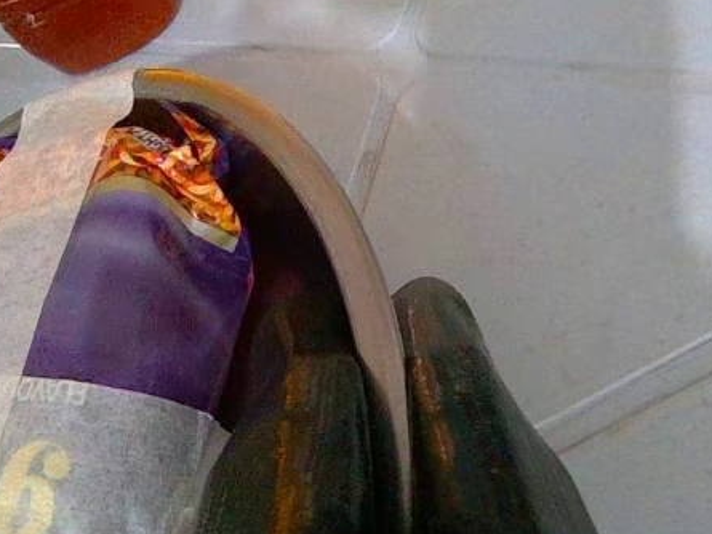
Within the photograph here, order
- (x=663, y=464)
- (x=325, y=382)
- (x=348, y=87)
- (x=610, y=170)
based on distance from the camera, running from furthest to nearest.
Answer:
(x=348, y=87)
(x=610, y=170)
(x=663, y=464)
(x=325, y=382)

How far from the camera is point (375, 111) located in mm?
155

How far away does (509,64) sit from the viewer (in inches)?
5.82

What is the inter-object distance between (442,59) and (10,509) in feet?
0.420

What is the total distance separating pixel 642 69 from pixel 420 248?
0.057m

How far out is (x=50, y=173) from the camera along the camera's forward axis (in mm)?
118

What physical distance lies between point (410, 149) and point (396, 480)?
9.3cm

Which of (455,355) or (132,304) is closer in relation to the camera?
(455,355)

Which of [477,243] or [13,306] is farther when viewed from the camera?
[477,243]

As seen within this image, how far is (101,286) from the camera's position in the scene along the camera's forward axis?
0.103 m

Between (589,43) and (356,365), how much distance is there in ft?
0.342

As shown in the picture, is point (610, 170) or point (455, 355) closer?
point (455, 355)

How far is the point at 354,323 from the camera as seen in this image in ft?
0.257

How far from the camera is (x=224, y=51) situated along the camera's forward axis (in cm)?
18.9

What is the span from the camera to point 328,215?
0.093 metres

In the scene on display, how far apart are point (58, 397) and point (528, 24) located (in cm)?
12.5

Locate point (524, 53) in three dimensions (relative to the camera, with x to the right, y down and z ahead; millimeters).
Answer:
(37, -47, 148)

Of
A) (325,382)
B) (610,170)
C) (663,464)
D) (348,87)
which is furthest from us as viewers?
(348,87)

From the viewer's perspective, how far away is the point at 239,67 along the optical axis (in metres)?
0.183

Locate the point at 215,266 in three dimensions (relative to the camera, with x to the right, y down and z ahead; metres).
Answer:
(-0.025, 0.000, 0.113)

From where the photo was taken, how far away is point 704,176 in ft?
0.392

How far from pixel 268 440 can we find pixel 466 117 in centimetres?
10.3

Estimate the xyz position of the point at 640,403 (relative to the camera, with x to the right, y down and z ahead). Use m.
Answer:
(0.045, 0.022, 0.105)
